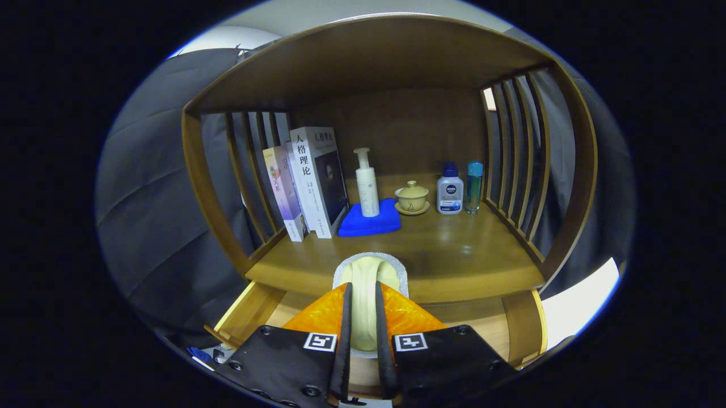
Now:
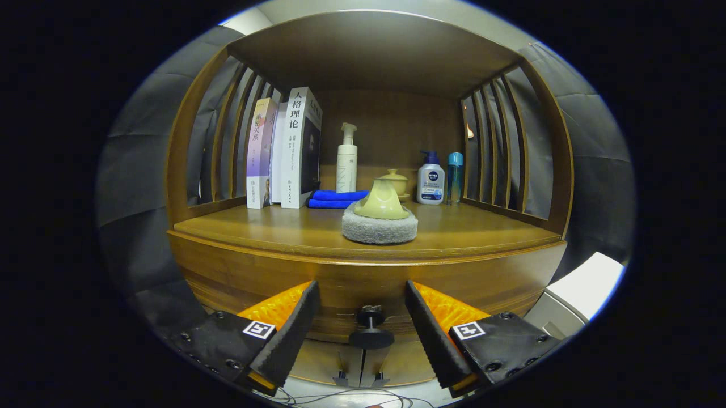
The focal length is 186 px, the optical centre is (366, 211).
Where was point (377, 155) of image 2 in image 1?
[397, 163]
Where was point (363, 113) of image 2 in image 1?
[376, 122]
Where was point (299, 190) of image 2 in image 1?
[328, 224]
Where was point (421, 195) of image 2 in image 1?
[440, 207]
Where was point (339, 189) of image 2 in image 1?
[364, 211]
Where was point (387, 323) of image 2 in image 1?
hidden
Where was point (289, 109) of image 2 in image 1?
[296, 155]
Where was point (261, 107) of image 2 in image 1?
[270, 159]
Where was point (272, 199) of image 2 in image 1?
[309, 228]
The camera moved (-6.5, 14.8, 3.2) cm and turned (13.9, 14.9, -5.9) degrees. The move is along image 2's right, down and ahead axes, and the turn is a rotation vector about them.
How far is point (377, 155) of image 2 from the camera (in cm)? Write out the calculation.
Match in image 1: (397, 163)
Lens distortion: too large to triangulate
Depth by eye ≈ 46.2 cm
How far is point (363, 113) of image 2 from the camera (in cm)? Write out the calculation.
Match in image 1: (376, 122)
Lens distortion: too large to triangulate
Depth by eye ≈ 43.9 cm
